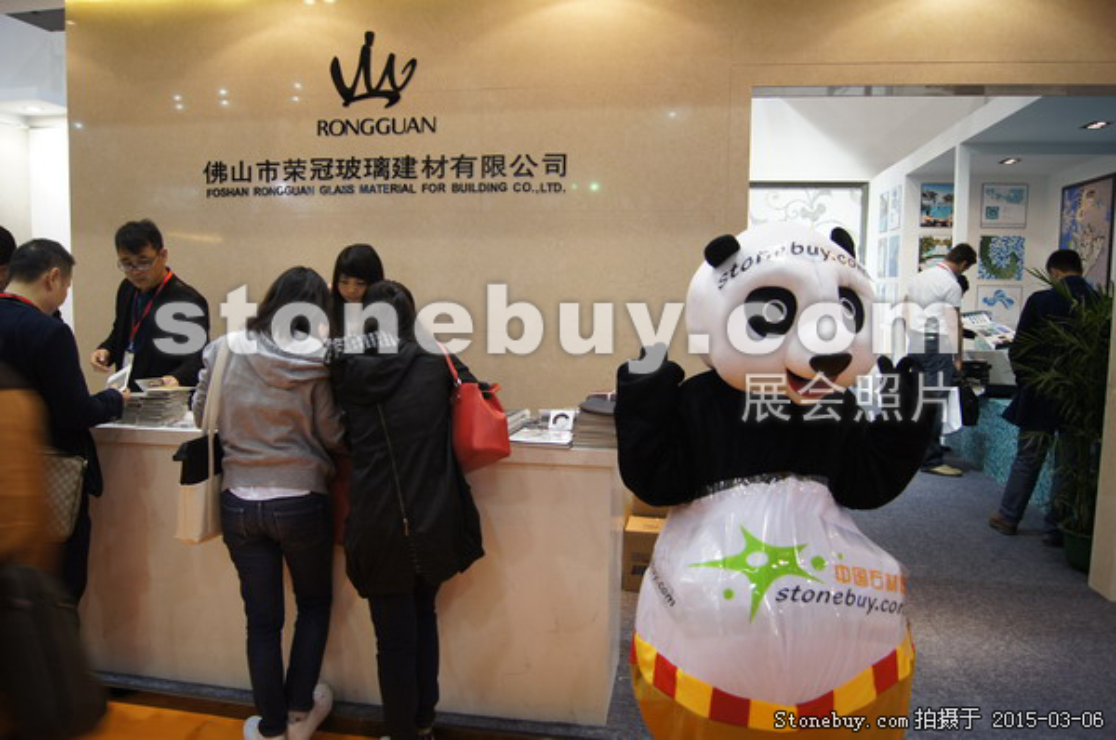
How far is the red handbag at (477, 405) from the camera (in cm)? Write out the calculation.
Opposite edges: (453, 356), (464, 471)
Physical span ≈ 35.1 cm
Apparent span = sqrt((464 - 453)^2 + (471 - 356)^2) = 116 px
Focal length ≈ 840 px
Distance = focal length * physical span / apparent span = 840 * 35.1 / 116 = 254.2 cm
